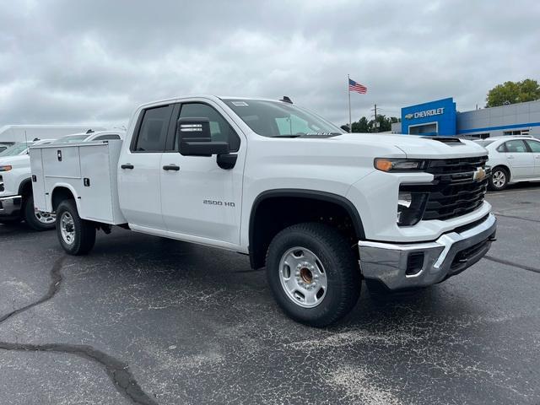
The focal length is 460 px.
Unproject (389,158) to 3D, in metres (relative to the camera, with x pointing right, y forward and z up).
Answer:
(0.84, 3.22, 0.31)

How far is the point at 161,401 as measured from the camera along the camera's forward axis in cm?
287

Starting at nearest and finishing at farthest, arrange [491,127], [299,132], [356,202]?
[356,202], [299,132], [491,127]

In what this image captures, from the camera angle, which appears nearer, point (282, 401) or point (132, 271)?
point (282, 401)

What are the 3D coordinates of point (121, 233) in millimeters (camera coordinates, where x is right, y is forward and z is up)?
(-2768, 8523, -572)

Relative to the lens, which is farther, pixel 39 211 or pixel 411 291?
pixel 39 211

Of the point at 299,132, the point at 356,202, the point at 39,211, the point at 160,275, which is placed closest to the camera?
the point at 356,202

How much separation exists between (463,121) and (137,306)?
122ft

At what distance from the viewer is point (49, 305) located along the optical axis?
4641mm

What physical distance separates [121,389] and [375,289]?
190 centimetres

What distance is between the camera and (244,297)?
469cm

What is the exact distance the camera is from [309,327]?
3850mm

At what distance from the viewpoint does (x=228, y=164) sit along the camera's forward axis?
13.7 feet

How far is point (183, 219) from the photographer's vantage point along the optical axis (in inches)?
186

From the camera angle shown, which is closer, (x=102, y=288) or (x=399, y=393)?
(x=399, y=393)

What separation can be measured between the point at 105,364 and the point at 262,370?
1.16 meters

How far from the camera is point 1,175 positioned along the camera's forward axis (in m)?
8.38

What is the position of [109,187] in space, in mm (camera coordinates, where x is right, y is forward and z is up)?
(-1947, 5555, 179)

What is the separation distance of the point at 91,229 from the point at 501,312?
205 inches

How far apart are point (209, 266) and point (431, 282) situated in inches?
129

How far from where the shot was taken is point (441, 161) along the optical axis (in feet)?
11.0

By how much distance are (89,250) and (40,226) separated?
9.02 ft

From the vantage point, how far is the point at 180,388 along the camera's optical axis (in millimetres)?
3012
